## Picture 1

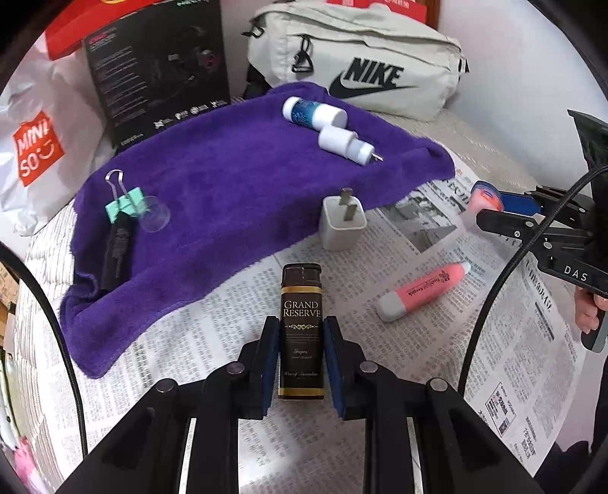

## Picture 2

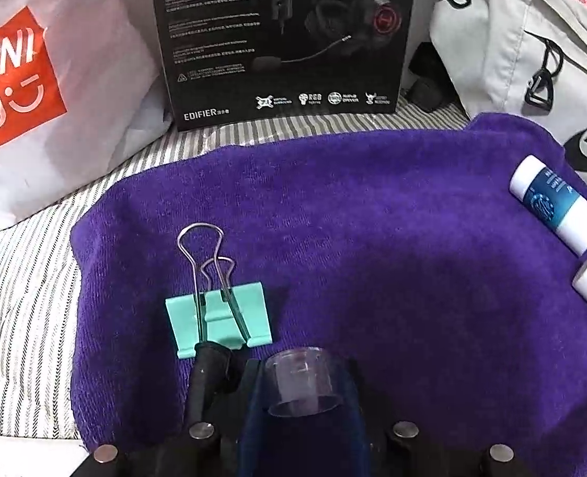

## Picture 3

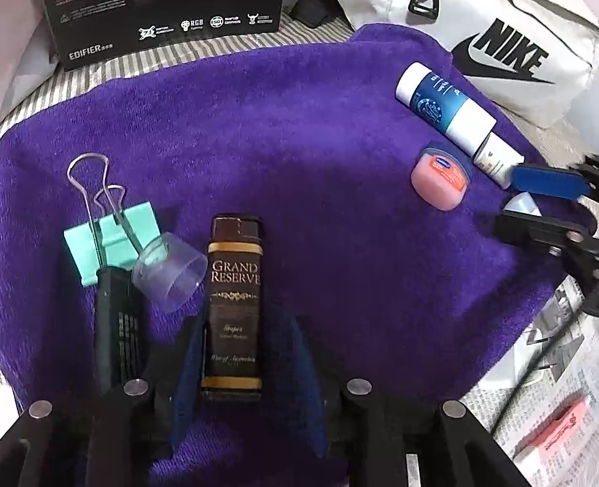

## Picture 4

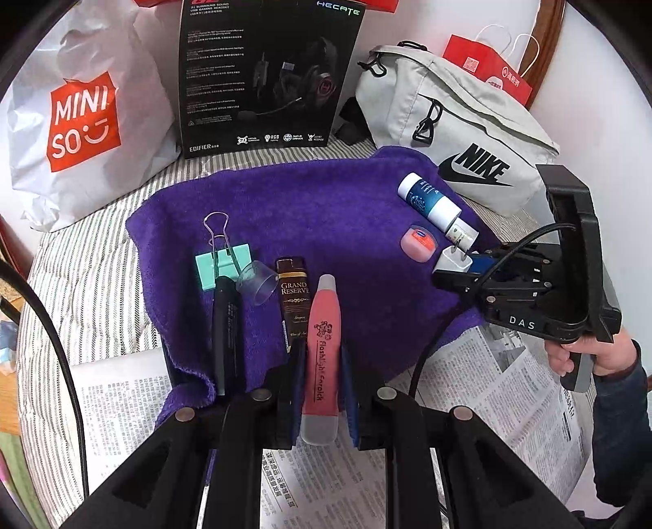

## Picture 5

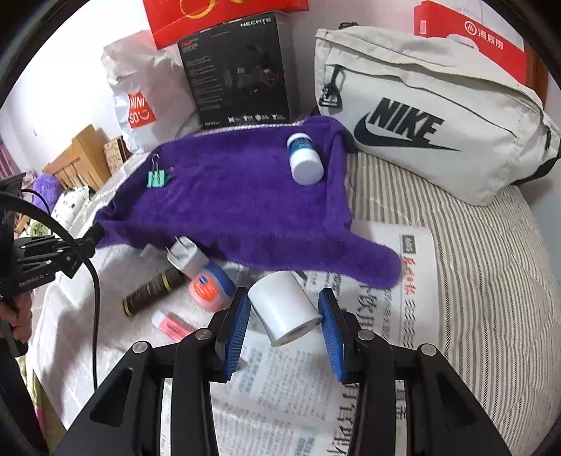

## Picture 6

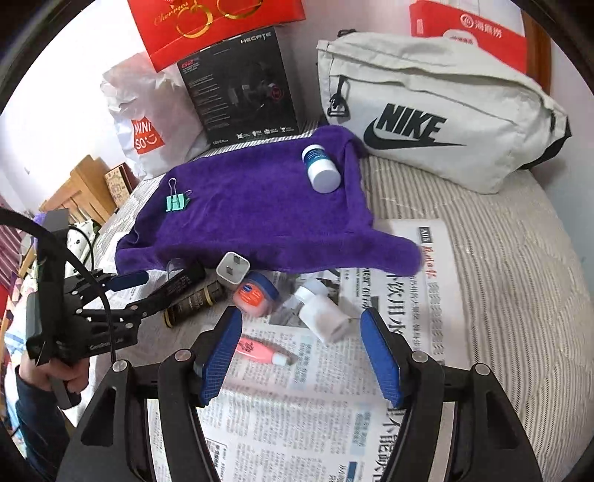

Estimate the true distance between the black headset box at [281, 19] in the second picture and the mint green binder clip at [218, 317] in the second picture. 23 cm
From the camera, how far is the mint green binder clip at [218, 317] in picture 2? 12 cm
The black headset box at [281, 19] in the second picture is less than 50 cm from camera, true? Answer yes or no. Yes
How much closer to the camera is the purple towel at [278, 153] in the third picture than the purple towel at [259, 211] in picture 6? 11 cm
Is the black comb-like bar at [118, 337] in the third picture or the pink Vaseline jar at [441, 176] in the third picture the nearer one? The black comb-like bar
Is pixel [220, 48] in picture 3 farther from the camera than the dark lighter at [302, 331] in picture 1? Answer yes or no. Yes
